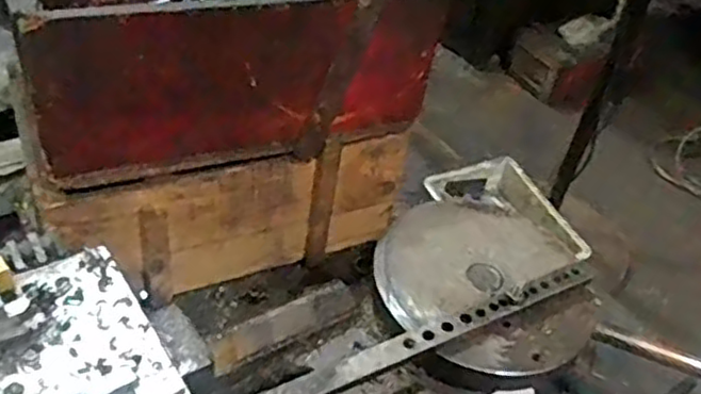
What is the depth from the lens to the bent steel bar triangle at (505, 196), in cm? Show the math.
Opposite edges: (422, 181), (592, 251)
Physical size parallel to the image plane ~ 21.8 cm
Size in the image = sqrt((592 - 422)**2 + (251 - 181)**2) = 184 px
Focal length ~ 720 px
Distance = focal length * physical size / size in the image = 720 * 21.8 / 184 = 85.3 cm
